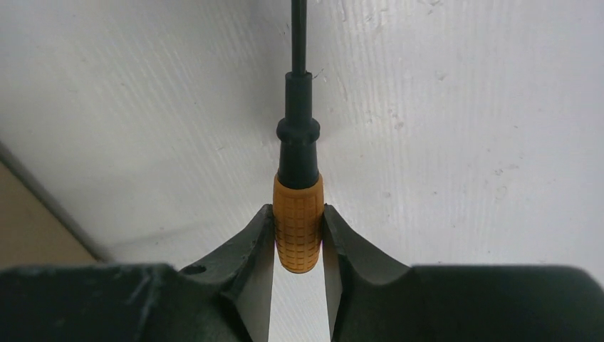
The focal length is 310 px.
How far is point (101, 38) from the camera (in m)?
0.142
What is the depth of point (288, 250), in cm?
13.8
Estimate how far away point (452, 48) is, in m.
0.150
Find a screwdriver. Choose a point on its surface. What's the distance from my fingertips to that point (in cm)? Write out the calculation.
Where the fingertips would meet: pixel (301, 209), depth ≈ 14.9 cm
Screwdriver: pixel (298, 206), depth ≈ 12.4 cm
Ahead = object depth - fingertip depth = 12.4 - 14.9 = -2.5 cm
Right of the fingertips ≈ -0.1 cm
Down from the fingertips ≈ -0.4 cm
Straight-line distance = √(ahead² + right² + down²) = √((-2.5)² + (-0.1)² + (-0.4)²) = 2.5 cm
